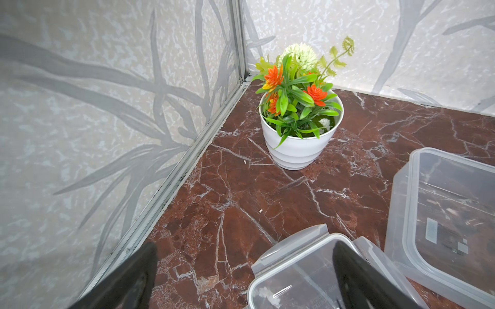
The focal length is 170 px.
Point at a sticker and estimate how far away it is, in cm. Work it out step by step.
Position in the image: (432, 224)
Edges: (431, 241), (432, 219)
Apparent size = sqrt((432 - 431)^2 + (241 - 219)^2) = 22 px
True size ≈ 3.3 cm
Depth = focal length * true size / apparent size = 170 * 3.3 / 22 = 25.5 cm
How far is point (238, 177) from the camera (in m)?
0.35
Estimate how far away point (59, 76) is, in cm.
21.4
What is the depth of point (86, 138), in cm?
25.6
